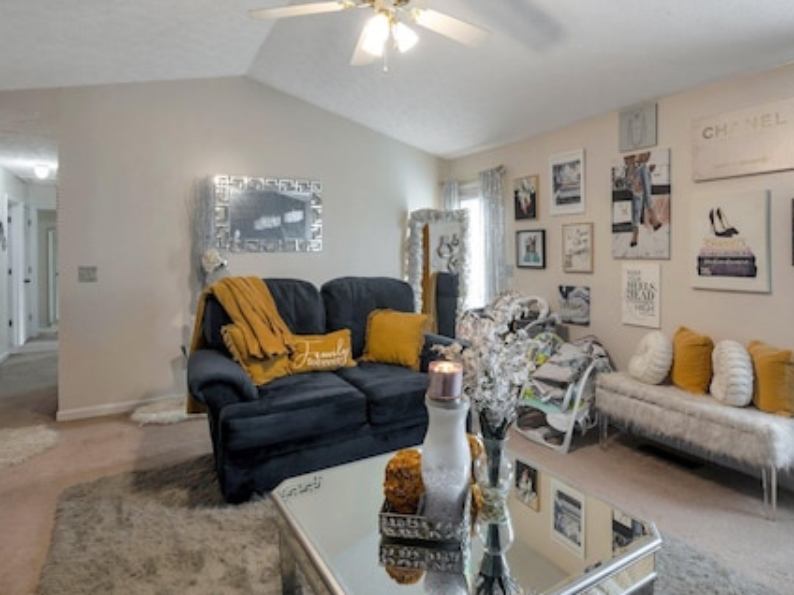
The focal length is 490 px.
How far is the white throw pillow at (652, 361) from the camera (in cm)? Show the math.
Opposite edges: (652, 330), (652, 385)
Physical size ≈ 34.1 cm
Size in the image = 385 - 330 = 55 px
Distance from the camera = focal length * physical size / size in the image = 490 * 34.1 / 55 = 303.8 cm
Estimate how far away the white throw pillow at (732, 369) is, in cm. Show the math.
Opposite edges: (735, 340), (730, 406)
Physical size ≈ 35.3 cm
Size in the image = sqrt((735 - 730)^2 + (406 - 340)^2) = 66 px
Distance from the camera = focal length * physical size / size in the image = 490 * 35.3 / 66 = 262.1 cm
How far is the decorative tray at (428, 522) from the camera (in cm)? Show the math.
Opposite edges: (378, 522), (470, 519)
Physical size ≈ 27.9 cm
Size in the image = sqrt((470 - 378)^2 + (522 - 519)^2) = 92 px
Distance from the camera = focal length * physical size / size in the image = 490 * 27.9 / 92 = 148.6 cm
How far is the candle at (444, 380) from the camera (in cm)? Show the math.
Opposite edges: (444, 359), (444, 401)
Physical size ≈ 11.8 cm
Size in the image = 401 - 359 = 42 px
Distance from the camera = focal length * physical size / size in the image = 490 * 11.8 / 42 = 137.7 cm
